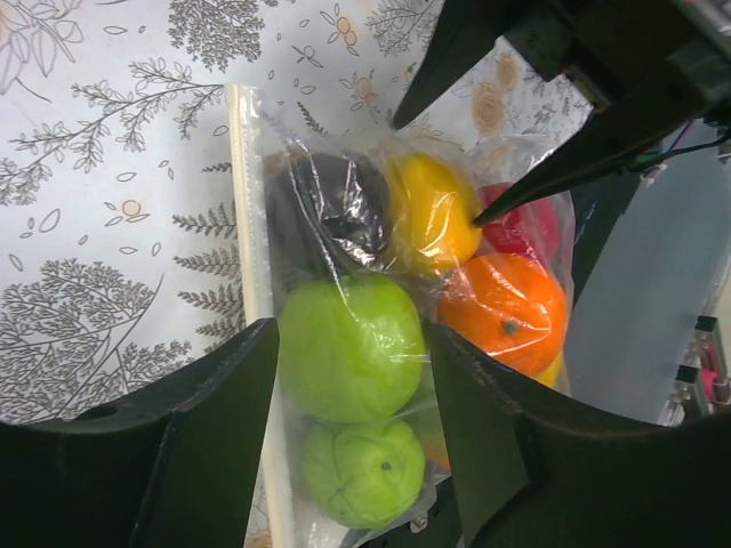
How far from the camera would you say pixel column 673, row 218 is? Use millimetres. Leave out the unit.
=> 645
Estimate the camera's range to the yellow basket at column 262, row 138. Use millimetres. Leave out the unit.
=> no yellow basket in this image
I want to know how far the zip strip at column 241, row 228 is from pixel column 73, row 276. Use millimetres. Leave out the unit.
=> 74
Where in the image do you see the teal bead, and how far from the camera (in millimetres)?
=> not in the image
